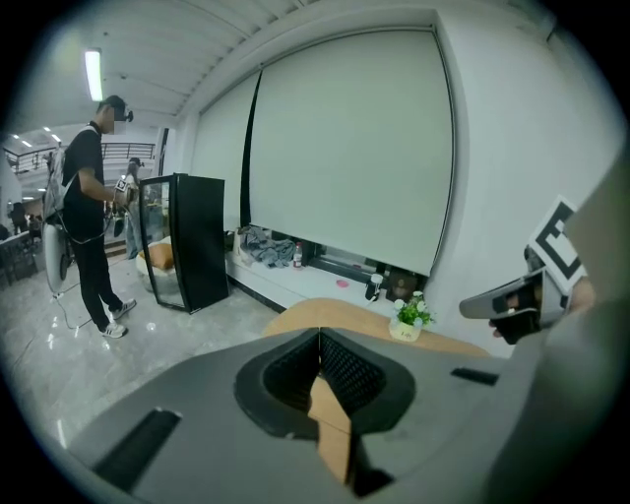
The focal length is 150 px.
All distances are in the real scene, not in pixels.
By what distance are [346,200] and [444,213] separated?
0.559m

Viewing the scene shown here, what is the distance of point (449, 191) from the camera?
0.583m

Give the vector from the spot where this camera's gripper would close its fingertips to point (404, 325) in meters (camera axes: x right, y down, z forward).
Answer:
(0.315, 0.211, 0.357)

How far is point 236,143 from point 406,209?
5.856ft

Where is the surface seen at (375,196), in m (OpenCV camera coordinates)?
(0.343, -0.329, 0.792)

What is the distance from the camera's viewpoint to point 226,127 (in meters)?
1.357

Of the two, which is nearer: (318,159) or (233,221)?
(318,159)

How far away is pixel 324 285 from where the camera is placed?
0.975 m

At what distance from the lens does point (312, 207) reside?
1029mm

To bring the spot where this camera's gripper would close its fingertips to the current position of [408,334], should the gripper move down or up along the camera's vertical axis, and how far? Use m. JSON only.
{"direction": "down", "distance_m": 0.248}

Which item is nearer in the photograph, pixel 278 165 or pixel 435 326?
pixel 435 326

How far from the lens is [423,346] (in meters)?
0.431

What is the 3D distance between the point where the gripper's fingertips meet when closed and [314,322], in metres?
0.488

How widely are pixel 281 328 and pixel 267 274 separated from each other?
0.703 meters

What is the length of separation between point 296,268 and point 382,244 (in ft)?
2.195

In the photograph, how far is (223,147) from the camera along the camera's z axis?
1.437 m

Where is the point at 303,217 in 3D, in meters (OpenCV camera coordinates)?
(-0.092, -0.271, 1.087)

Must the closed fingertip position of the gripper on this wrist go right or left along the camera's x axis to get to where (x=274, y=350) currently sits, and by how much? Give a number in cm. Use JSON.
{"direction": "left", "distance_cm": 3.1}

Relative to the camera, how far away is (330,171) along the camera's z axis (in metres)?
0.901

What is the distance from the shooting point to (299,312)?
592mm

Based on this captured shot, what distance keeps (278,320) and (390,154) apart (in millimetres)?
1006

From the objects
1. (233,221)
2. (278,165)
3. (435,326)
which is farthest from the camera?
(233,221)

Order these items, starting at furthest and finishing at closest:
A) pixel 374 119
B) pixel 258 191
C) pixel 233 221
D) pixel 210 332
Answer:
pixel 233 221 > pixel 258 191 > pixel 210 332 > pixel 374 119

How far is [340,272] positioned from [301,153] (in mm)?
962

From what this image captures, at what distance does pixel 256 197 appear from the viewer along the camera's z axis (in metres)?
1.337

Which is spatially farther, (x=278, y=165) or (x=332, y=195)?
(x=278, y=165)

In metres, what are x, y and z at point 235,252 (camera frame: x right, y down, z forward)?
(-0.750, -0.008, 1.289)
